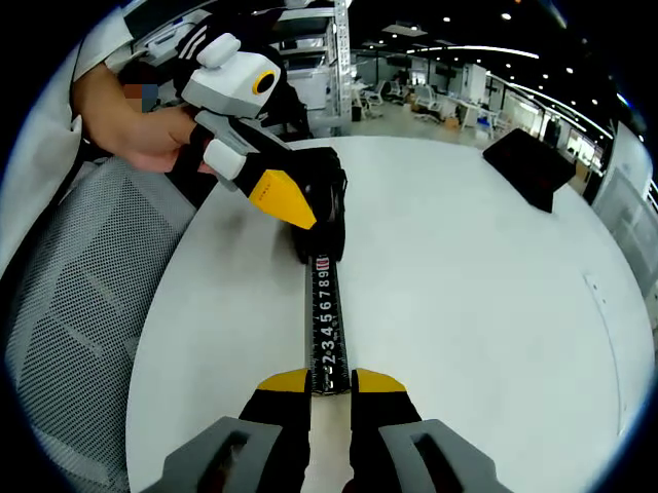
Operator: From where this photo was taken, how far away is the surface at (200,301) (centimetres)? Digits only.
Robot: 17.3
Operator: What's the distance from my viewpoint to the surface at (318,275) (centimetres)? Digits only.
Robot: 17.1
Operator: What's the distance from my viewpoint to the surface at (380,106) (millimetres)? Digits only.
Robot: 3761
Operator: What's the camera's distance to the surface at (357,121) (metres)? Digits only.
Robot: 3.032
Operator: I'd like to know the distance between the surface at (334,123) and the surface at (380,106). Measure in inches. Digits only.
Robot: 160.7
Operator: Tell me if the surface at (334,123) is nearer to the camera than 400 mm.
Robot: Nope
